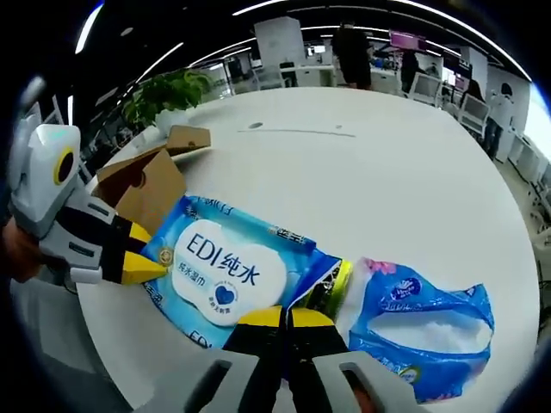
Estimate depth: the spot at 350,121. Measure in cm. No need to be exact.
37
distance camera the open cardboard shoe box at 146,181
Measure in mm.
195
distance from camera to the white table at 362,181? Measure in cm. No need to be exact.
23
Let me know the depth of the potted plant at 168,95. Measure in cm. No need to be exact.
45
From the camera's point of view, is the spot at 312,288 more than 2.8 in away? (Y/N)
Y
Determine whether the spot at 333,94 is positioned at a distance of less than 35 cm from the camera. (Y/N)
N
